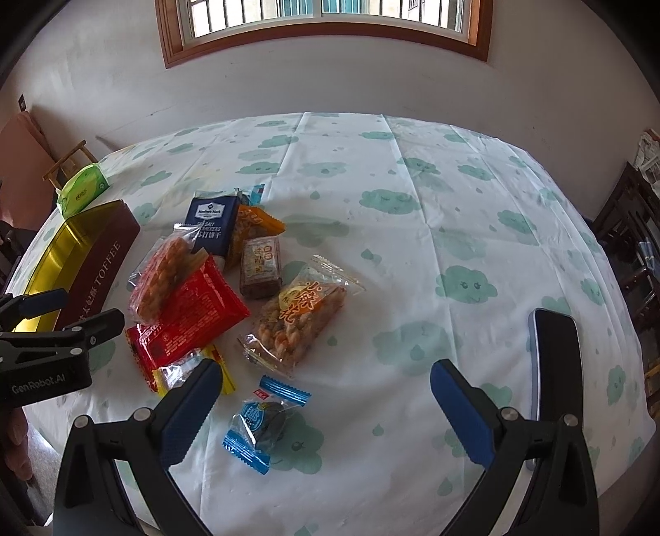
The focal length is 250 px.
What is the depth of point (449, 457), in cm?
12.8
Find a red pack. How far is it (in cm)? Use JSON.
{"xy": [194, 318], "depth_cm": 16.7}
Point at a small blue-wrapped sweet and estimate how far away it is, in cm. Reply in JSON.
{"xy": [260, 421], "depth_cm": 13.2}
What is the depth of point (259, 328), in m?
0.17
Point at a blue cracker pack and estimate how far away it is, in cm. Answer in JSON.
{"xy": [213, 223], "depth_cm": 20.4}
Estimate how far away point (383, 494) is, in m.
0.12
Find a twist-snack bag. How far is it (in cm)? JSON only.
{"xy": [301, 316], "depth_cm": 17.2}
